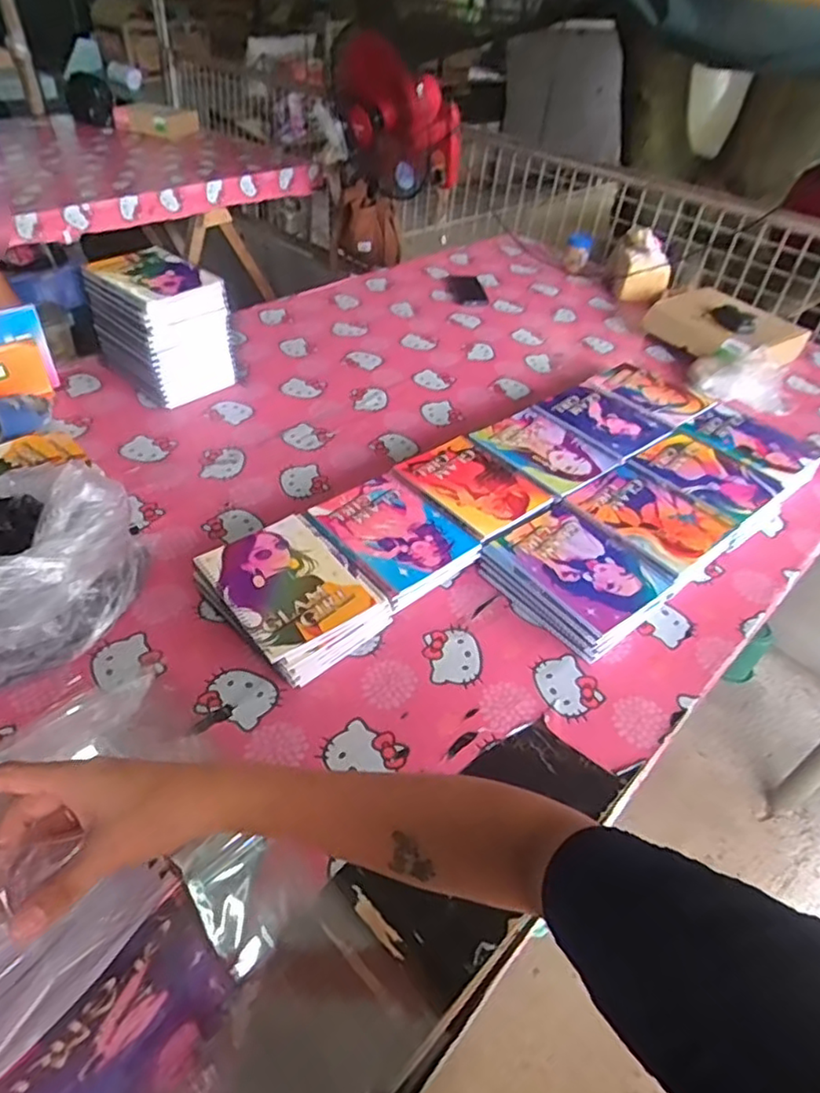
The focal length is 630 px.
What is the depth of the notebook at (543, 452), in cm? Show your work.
Edge pixels: (471, 436), (615, 464)
Actual size ≈ 23.8 cm
Apparent size = √((615 − 471)² + (464 − 436)²) = 147 px
Depth = focal length × actual size ÷ apparent size = 630 × 23.8 ÷ 147 = 102.0 cm
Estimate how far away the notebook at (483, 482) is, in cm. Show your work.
Edge pixels: (396, 467), (552, 498)
Actual size ≈ 23.8 cm
Apparent size = √((552 − 396)² + (498 − 467)²) = 159 px
Depth = focal length × actual size ÷ apparent size = 630 × 23.8 ÷ 159 = 94.3 cm
